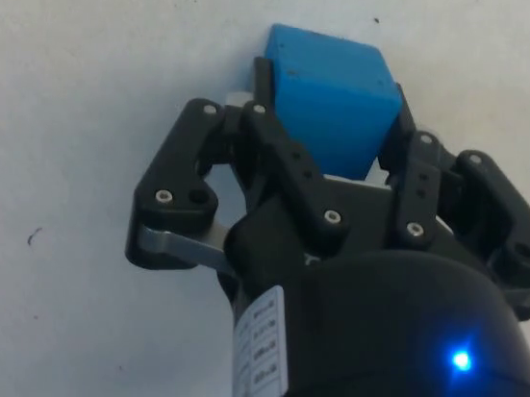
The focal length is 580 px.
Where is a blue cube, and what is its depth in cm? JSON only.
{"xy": [339, 99], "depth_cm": 21.4}
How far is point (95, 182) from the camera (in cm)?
30.5
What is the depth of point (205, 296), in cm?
36.1
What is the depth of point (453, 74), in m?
0.276
